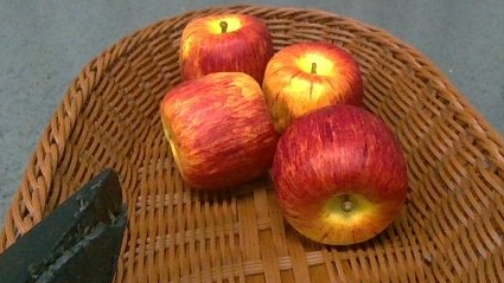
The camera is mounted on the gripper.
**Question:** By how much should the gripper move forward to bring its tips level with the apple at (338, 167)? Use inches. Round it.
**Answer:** 4

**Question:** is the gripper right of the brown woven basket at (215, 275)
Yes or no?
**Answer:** yes

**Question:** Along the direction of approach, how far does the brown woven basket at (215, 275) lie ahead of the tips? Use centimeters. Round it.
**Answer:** 8

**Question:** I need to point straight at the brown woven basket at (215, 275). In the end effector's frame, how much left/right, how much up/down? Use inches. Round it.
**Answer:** 1 left, then 5 down

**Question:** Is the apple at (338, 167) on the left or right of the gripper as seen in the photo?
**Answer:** right

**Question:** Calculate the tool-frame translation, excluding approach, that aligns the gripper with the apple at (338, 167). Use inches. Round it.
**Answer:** 1 right, then 3 down

